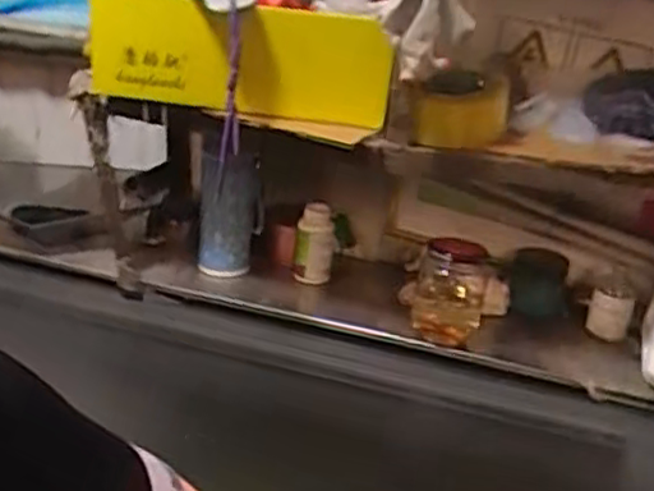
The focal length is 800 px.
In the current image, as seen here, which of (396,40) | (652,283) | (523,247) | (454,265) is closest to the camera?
(396,40)

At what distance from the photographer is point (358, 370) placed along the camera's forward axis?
3.207ft

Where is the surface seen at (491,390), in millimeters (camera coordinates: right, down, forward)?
(193, 170, 943)

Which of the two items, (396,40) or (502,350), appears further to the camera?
(502,350)

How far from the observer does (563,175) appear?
2.833 ft

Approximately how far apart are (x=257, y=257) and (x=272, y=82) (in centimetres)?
36.9

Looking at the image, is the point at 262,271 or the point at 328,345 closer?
the point at 328,345

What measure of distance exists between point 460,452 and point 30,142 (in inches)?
33.11

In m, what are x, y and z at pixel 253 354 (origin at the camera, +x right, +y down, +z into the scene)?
(-0.088, 0.131, 0.959)

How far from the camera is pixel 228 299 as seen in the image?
106.6 centimetres

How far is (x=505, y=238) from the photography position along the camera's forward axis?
1185mm

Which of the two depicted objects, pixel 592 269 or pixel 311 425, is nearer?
pixel 311 425

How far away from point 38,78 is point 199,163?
0.347 metres

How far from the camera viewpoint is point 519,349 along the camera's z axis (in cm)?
100.2

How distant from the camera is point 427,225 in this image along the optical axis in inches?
48.53

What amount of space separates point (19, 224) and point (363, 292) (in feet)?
1.645

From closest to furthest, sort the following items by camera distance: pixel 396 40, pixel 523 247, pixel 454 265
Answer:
pixel 396 40 < pixel 454 265 < pixel 523 247

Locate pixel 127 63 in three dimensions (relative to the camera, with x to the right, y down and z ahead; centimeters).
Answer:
(-21.6, -19.7, 86.2)

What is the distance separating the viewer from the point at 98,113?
3.076 ft

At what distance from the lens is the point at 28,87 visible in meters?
1.238

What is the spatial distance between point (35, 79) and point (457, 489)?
875mm

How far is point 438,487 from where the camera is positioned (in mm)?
810

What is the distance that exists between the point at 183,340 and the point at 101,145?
0.259m
